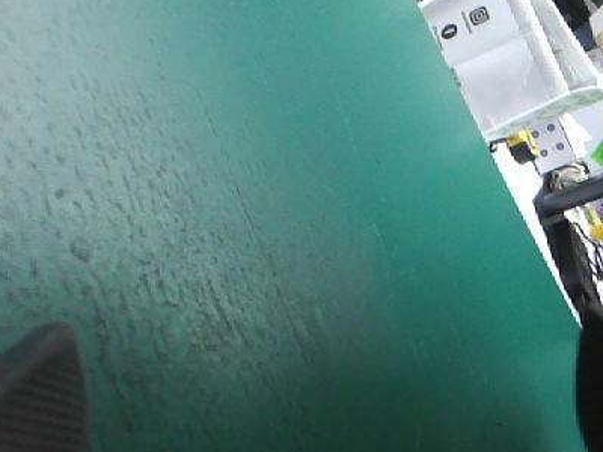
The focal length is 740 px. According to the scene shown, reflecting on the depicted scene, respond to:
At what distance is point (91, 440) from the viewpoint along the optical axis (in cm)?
11.9

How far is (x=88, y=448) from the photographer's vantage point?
0.12 m

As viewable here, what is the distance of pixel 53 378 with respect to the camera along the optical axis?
4.30 inches

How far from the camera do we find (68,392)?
0.12 m

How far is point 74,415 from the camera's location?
0.12 meters

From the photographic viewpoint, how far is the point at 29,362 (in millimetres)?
104
